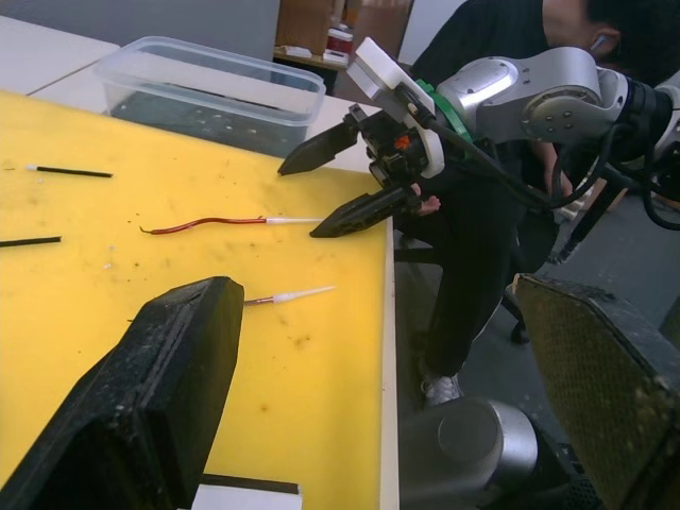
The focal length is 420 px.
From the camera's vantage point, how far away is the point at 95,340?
0.700ft

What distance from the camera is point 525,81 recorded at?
30.1cm

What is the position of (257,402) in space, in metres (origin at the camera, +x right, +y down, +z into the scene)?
(-0.040, 0.073, 0.209)

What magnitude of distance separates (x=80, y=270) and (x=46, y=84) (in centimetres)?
35.4

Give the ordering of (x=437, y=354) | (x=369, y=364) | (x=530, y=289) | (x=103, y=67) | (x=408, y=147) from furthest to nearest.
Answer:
(x=437, y=354) → (x=103, y=67) → (x=408, y=147) → (x=369, y=364) → (x=530, y=289)

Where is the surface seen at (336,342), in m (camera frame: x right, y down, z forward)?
(-0.001, 0.052, 0.248)

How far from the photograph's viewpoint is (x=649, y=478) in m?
0.061

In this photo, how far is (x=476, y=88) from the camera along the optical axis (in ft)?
1.017

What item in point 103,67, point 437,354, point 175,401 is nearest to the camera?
point 175,401

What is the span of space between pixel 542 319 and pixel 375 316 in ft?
0.603

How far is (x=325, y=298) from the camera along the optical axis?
0.274 meters

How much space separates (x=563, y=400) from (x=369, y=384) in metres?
0.159

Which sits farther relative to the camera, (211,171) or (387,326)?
(211,171)

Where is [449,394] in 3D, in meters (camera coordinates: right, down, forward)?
(0.288, 0.359, 1.075)

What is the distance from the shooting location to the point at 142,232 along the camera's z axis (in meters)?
0.278

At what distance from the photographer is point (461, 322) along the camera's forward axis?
3.315 ft

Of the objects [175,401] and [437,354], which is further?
[437,354]

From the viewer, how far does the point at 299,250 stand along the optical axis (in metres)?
0.302

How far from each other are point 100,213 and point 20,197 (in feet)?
0.167

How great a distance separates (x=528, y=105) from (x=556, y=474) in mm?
298

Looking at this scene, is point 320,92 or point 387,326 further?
point 320,92

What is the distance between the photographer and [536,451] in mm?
352

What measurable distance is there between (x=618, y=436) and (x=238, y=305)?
0.078 metres
